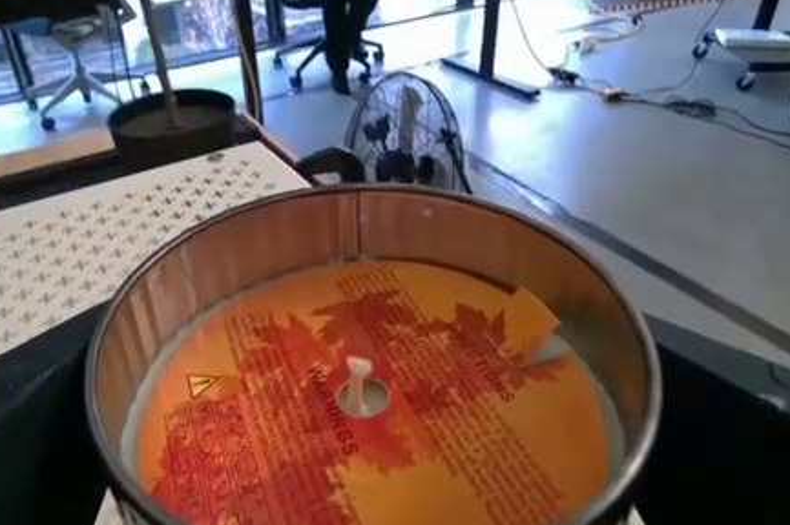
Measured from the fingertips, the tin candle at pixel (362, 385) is 1.6 centimetres away.
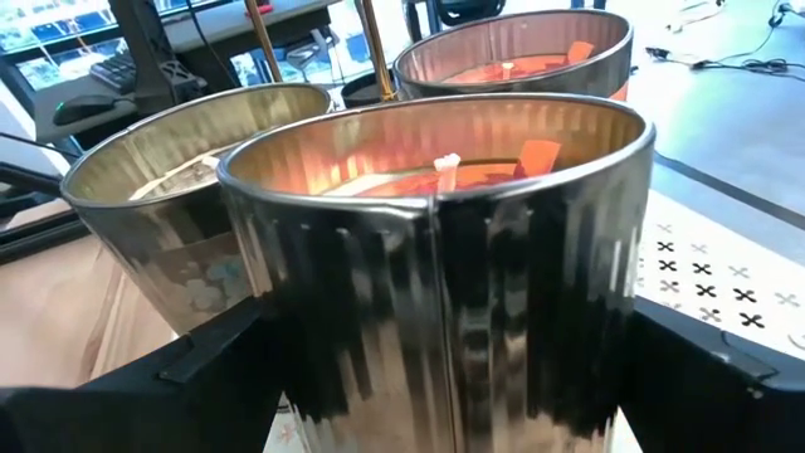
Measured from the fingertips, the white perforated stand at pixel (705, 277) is 10.3 centimetres away.
